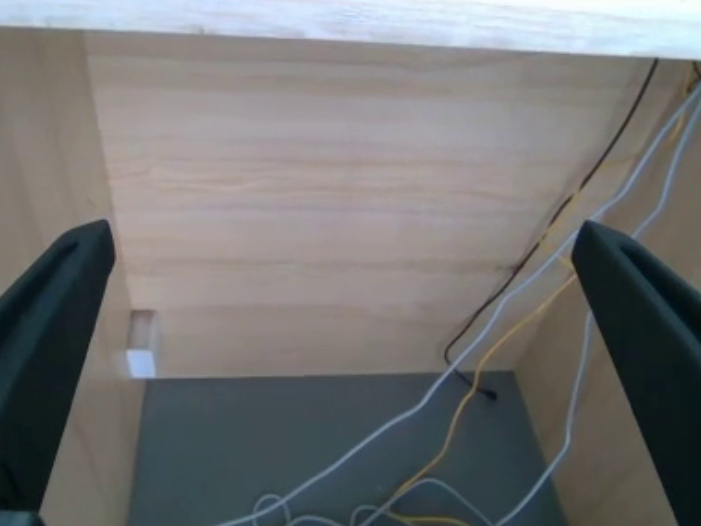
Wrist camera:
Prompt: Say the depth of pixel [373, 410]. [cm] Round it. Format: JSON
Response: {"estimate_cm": 107}

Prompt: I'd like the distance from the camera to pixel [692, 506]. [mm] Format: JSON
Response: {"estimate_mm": 99}

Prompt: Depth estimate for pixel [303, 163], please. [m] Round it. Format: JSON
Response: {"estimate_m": 0.74}

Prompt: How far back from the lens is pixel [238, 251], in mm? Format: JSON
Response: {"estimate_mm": 836}

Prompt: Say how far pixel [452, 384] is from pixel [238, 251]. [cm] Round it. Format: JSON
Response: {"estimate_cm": 51}

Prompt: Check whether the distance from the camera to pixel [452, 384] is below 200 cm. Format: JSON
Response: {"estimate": true}

